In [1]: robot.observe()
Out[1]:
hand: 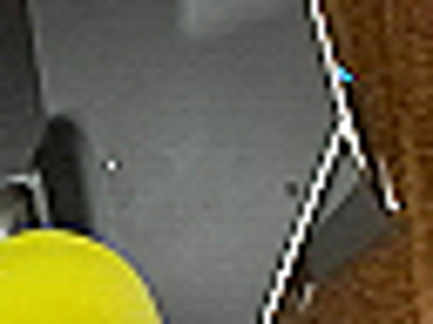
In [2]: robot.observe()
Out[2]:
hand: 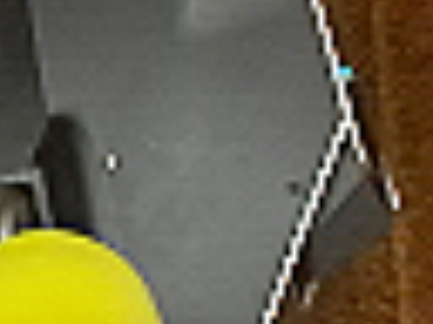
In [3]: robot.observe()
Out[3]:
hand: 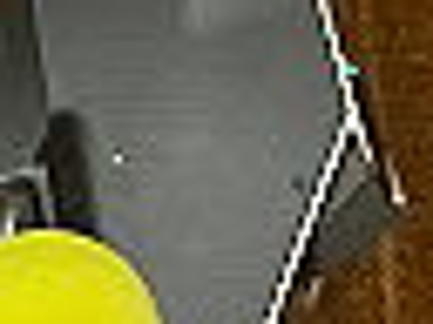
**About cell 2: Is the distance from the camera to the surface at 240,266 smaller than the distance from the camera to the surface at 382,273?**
Yes.

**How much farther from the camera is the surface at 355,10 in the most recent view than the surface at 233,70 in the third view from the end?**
25.3 centimeters.

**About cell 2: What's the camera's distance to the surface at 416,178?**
73.2 centimeters.

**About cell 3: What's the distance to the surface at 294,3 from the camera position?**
47.6 centimeters.

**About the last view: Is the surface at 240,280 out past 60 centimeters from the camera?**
No.

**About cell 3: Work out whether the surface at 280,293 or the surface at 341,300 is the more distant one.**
The surface at 341,300.

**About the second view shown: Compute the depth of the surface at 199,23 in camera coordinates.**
50.4 centimeters.

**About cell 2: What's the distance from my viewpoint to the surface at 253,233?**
46.5 centimeters.

